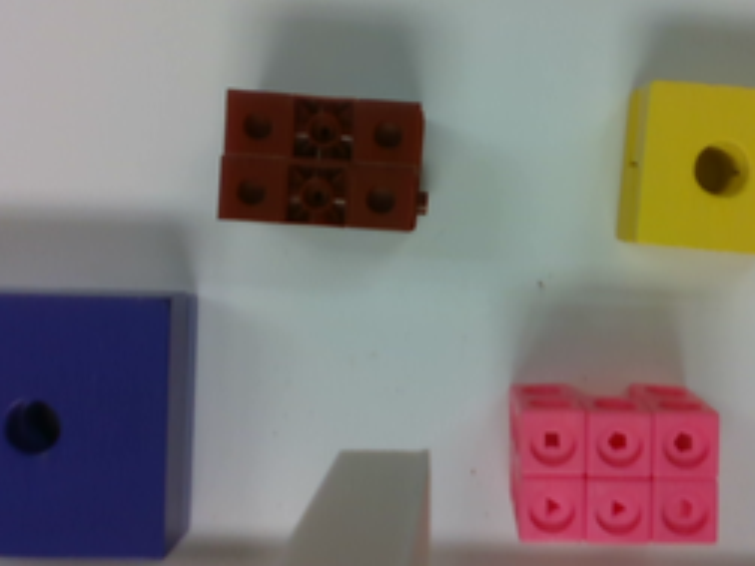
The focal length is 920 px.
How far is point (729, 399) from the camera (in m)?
0.314
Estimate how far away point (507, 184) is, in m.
0.308
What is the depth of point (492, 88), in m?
0.307
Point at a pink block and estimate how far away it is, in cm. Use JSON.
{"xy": [618, 504], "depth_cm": 27.5}
